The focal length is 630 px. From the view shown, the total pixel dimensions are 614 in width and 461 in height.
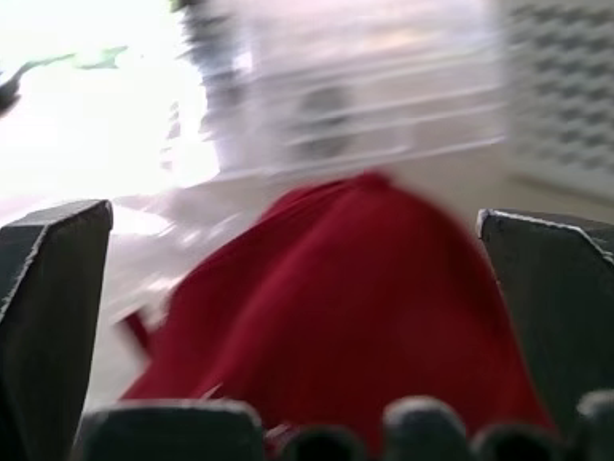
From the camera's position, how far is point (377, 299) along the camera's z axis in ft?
0.590

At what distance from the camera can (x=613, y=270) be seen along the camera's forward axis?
2.91 inches

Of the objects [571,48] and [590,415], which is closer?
[590,415]

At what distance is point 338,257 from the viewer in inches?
7.16

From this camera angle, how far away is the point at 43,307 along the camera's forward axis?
0.071 m

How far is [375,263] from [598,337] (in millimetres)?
108

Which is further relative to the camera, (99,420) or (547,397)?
(547,397)

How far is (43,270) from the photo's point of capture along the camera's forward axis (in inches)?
2.85

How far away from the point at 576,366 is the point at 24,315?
6.6 centimetres

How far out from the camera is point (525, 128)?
0.281 m

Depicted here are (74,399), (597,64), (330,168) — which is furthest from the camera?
(330,168)

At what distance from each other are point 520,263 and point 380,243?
0.303 feet

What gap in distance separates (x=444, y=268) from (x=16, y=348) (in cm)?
14.7

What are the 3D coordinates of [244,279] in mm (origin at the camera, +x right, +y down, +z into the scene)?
(-18, 14, 183)

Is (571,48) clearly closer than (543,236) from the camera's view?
No

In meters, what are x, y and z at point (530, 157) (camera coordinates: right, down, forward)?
(0.099, -0.033, 0.288)

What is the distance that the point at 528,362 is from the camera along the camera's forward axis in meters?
0.094

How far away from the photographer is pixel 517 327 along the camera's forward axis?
0.319 feet

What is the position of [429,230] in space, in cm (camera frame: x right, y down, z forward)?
(3.7, 0.0, 19.7)

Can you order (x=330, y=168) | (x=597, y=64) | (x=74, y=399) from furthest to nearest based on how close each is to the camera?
(x=330, y=168) > (x=597, y=64) > (x=74, y=399)

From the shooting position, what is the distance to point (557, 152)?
0.278 m

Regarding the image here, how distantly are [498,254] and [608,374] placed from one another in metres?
0.030
